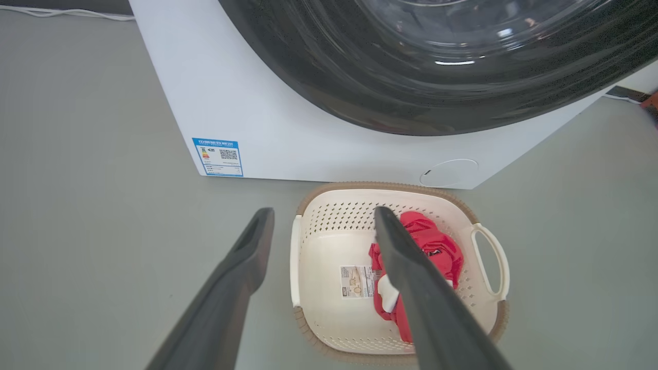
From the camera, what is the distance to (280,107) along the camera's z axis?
1.035 feet

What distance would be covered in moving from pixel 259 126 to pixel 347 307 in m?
0.32

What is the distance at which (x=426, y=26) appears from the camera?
244 millimetres

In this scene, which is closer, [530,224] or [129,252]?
[129,252]

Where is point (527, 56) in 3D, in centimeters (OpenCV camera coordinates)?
(20.8, -12.5, 24.7)

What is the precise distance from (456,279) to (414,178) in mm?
197

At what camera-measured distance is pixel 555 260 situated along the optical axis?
54.2cm

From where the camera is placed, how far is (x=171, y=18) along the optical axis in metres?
0.21

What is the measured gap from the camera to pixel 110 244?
393 mm

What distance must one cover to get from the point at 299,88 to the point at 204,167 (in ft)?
0.87

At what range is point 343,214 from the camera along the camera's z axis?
432mm

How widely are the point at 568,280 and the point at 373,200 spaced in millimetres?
511

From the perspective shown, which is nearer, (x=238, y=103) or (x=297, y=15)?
(x=297, y=15)

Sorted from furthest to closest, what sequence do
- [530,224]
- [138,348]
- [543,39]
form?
[530,224] → [138,348] → [543,39]

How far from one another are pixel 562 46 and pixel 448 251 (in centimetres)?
29.2

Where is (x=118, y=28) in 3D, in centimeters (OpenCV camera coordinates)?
(-57.2, -41.1, 65.1)

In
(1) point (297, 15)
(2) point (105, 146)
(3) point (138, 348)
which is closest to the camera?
(1) point (297, 15)

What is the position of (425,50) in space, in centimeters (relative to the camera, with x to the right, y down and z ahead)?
(10.1, -13.0, 25.0)

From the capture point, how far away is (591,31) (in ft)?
0.72

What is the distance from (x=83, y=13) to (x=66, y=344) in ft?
2.79

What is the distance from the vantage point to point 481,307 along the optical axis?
327 millimetres

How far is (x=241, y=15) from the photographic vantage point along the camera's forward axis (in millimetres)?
194

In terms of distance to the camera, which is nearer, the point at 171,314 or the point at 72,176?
the point at 171,314
